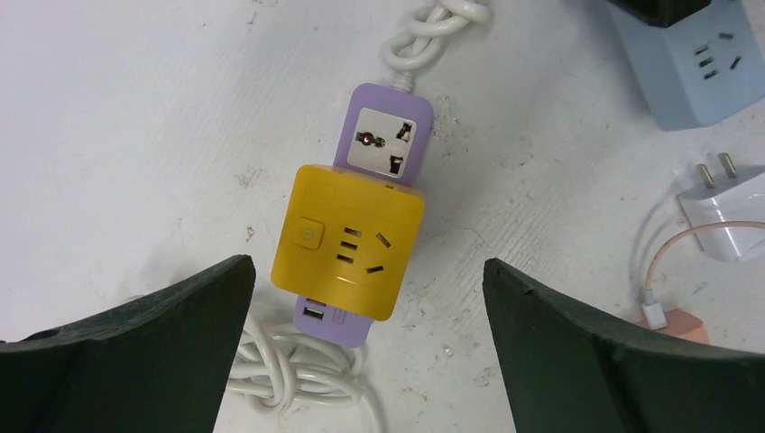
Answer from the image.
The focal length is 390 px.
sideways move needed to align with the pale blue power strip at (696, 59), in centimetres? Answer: 15.9 cm right.
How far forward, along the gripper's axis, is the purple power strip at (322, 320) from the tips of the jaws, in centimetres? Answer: Approx. 2.5 cm.
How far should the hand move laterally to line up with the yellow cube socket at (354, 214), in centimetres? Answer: 0.6 cm left.
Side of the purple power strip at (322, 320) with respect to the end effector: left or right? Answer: Left.
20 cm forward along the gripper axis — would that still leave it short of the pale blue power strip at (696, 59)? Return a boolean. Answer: False
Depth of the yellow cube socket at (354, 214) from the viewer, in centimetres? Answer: Approx. 17.2 cm.
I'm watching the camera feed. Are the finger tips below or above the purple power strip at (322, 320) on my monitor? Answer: Above.
